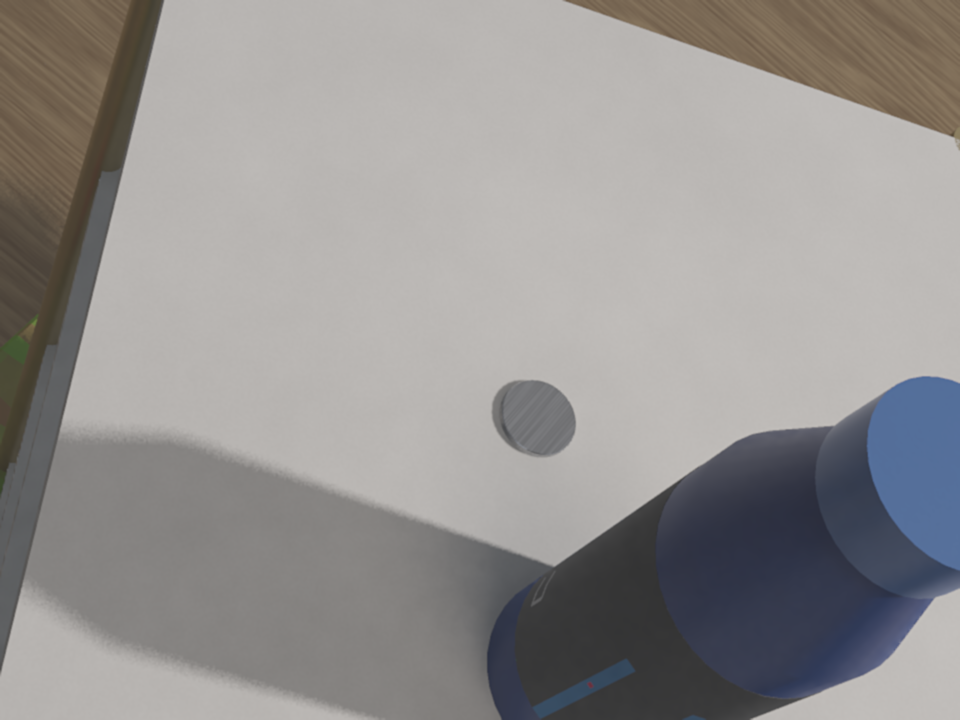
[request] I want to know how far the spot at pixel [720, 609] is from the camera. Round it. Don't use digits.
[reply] Twenty-three centimetres
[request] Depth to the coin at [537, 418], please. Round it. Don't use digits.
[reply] Thirty-four centimetres
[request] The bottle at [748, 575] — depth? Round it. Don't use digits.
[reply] Twenty-three centimetres
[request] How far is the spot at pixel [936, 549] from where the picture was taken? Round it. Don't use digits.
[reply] Twenty-one centimetres
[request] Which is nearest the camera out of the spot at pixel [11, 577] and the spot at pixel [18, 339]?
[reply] The spot at pixel [11, 577]
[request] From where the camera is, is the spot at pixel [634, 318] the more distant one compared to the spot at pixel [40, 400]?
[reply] No
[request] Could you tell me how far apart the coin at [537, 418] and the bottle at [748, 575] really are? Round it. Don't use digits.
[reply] Eleven centimetres
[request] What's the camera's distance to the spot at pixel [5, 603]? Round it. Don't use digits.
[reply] Forty-one centimetres
